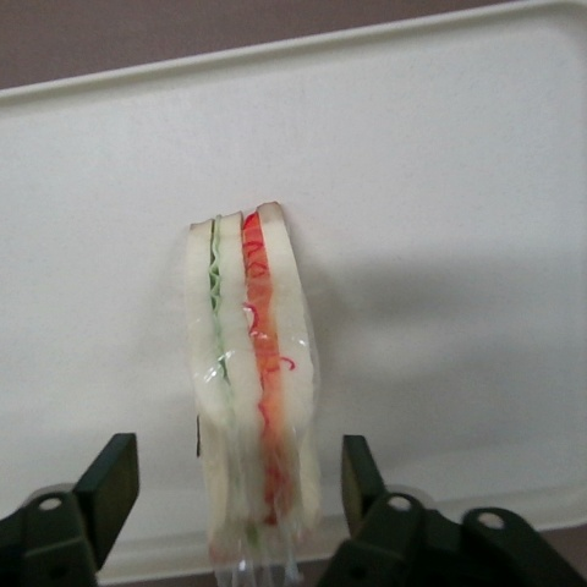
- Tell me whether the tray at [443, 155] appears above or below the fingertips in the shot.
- Above
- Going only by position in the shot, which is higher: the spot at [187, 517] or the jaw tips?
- The jaw tips
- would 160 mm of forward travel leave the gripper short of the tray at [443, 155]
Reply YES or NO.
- NO
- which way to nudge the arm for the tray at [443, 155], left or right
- Right
